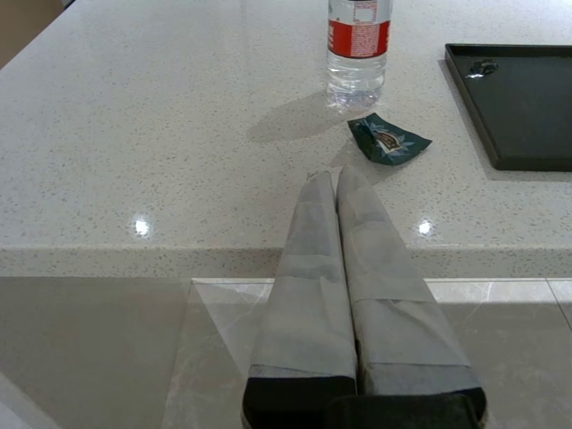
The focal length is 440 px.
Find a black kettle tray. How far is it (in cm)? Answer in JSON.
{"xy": [562, 111], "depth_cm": 46.3}
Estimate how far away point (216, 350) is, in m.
1.25
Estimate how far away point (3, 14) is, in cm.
204.4
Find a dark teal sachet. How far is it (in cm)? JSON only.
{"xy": [389, 139], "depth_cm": 43.2}
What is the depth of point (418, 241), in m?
0.34
